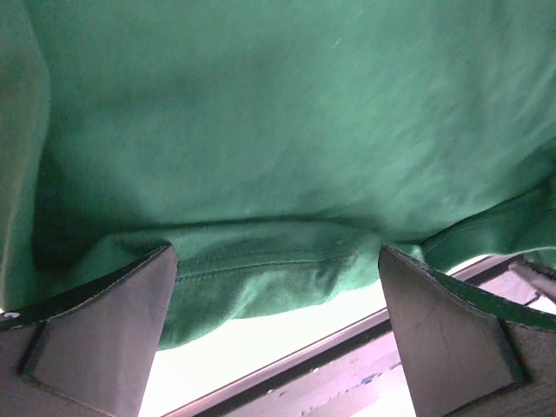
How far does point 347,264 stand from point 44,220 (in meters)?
0.142

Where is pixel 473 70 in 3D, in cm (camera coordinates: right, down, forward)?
(9.5, -6.8, 16.2)

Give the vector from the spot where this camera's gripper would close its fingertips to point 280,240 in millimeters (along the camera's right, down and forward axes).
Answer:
(3, -3, 22)

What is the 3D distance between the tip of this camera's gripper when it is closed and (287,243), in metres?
0.025

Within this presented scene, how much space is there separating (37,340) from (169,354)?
0.484ft

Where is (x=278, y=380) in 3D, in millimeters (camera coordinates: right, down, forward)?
(1, 134, 272)

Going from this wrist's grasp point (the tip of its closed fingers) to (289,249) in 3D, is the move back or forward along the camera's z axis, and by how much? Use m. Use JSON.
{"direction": "forward", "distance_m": 0.026}

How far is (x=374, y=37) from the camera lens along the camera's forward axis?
13.4 centimetres

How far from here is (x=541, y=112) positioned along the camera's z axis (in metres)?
0.198

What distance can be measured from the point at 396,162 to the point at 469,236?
0.098 m

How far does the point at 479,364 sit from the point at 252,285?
0.115 m

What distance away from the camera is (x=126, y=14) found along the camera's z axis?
0.100 meters

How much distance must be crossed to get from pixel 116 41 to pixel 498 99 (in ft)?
0.603

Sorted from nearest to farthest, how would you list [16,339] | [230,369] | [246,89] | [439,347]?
[16,339], [439,347], [246,89], [230,369]

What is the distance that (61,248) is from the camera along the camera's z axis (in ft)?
0.433

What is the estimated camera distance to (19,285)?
0.398 ft

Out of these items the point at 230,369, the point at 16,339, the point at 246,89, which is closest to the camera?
the point at 16,339

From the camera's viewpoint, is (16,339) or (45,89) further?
(45,89)

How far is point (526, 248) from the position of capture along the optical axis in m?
0.234

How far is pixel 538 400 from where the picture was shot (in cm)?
6.1

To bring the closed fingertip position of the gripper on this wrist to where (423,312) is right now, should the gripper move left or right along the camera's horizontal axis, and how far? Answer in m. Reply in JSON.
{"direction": "right", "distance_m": 0.046}

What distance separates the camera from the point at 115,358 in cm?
9.5

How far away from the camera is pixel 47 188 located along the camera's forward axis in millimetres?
117

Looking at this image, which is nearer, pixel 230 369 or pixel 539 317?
pixel 539 317

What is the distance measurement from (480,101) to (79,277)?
20.6 centimetres

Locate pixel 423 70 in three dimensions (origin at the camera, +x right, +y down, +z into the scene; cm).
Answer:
(6.6, -6.4, 15.1)

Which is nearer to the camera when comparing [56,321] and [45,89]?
[56,321]
